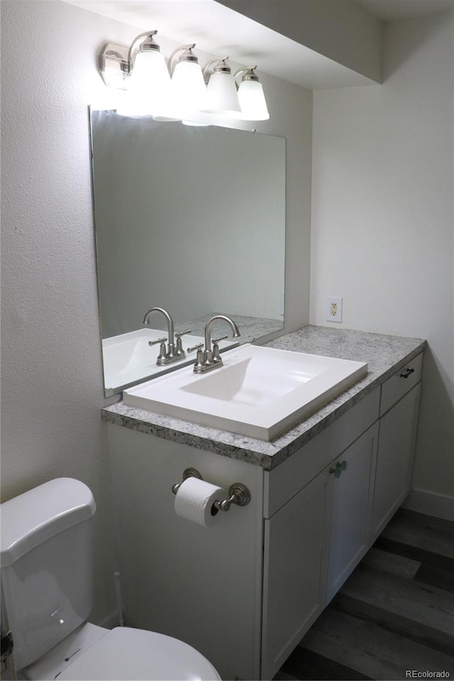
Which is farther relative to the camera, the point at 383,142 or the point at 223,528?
the point at 383,142

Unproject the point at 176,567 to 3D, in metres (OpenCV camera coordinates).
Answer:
(-0.15, 0.67, 1.67)

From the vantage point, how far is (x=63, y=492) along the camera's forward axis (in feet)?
4.69

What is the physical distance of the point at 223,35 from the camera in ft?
5.56

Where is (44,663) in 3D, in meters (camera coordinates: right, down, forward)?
(-0.44, 0.78, 1.37)

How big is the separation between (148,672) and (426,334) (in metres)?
1.75

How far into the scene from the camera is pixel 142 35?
154 cm

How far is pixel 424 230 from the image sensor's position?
2361mm

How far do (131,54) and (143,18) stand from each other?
10cm

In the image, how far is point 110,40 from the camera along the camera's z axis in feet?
5.05

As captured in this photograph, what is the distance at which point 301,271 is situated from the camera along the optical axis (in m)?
2.63

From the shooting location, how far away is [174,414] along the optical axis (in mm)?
1627

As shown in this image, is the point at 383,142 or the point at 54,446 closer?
the point at 54,446

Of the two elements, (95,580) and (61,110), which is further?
(95,580)

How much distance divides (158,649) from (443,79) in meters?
2.21

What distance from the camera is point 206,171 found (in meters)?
2.04

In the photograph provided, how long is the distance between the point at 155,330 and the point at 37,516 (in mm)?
736

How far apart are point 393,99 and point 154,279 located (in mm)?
1314

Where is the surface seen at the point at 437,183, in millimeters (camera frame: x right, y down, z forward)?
(855, -637, 2299)

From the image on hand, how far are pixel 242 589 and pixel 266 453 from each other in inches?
16.5

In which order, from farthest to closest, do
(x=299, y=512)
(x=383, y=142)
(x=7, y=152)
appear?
(x=383, y=142)
(x=299, y=512)
(x=7, y=152)

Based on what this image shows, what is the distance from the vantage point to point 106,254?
1637mm

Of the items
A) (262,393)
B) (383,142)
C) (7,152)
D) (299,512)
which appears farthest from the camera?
(383,142)
